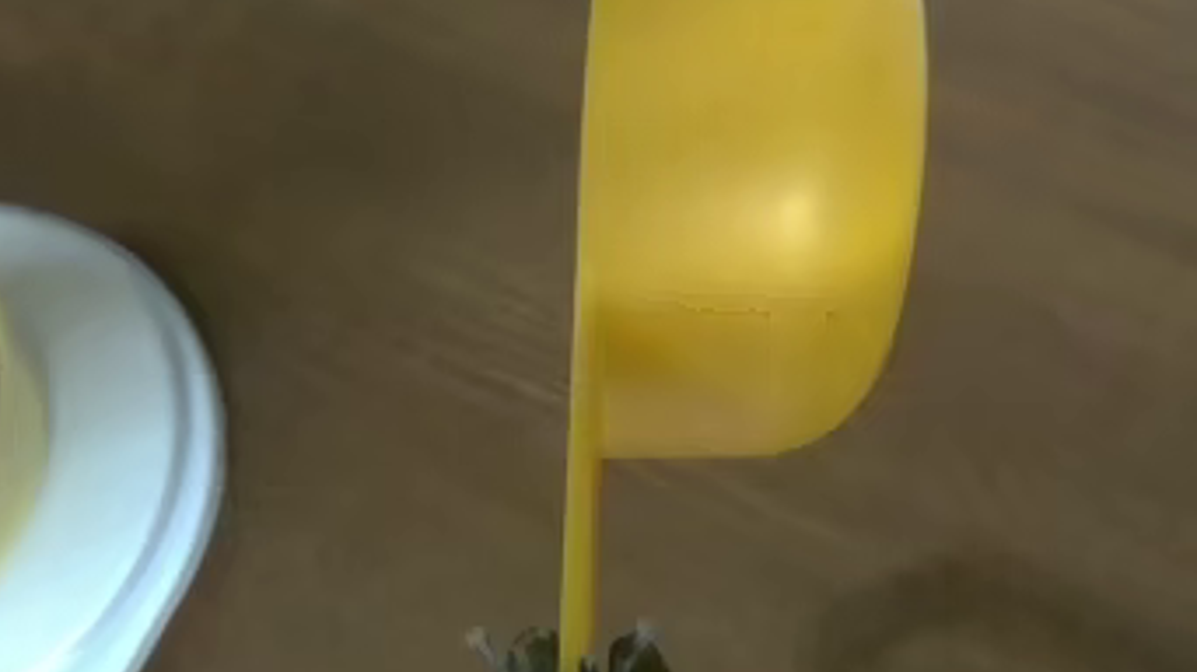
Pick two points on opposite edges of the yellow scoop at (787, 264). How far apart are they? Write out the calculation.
Physical span ~ 3.3 cm
Edges: (580, 255), (905, 270)
Span in pixels = sqrt((905 - 580)**2 + (270 - 255)**2) = 325 px
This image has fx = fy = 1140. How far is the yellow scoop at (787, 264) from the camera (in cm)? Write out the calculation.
Distance = focal length * physical span / span in pixels = 1140 * 3.3 / 325 = 11.6 cm
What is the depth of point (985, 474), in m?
0.330
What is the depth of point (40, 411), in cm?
28.2
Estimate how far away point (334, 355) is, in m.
0.342
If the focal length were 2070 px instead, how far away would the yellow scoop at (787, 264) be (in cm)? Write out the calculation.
Distance = focal length * physical span / span in pixels = 2070 * 3.3 / 325 = 21.0 cm
